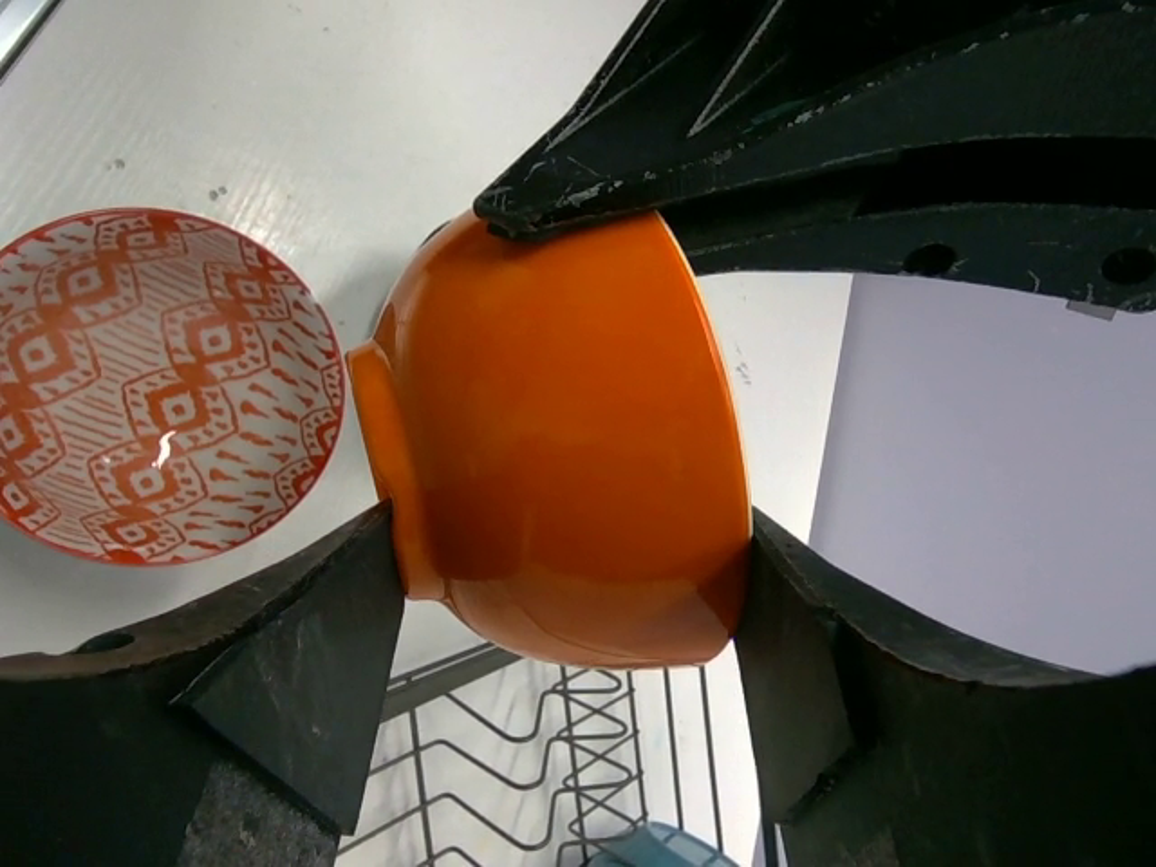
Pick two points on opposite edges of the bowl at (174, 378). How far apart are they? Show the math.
Actual size ≈ 11.6 cm
Edge pixels: (172, 212), (172, 562)
Apparent size = 562 − 212 = 350 px
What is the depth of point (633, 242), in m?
0.118
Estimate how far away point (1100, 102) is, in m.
0.108
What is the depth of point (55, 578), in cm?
28.4
